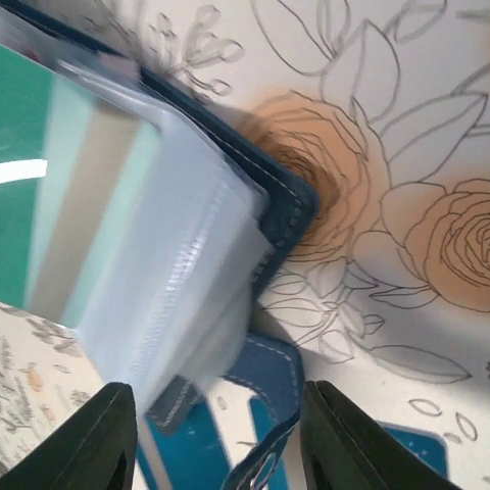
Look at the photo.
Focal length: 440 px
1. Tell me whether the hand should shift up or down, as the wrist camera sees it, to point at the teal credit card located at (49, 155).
Up.
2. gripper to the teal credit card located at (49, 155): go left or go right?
Left.
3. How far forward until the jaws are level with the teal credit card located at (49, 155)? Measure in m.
Approximately 0.046 meters.
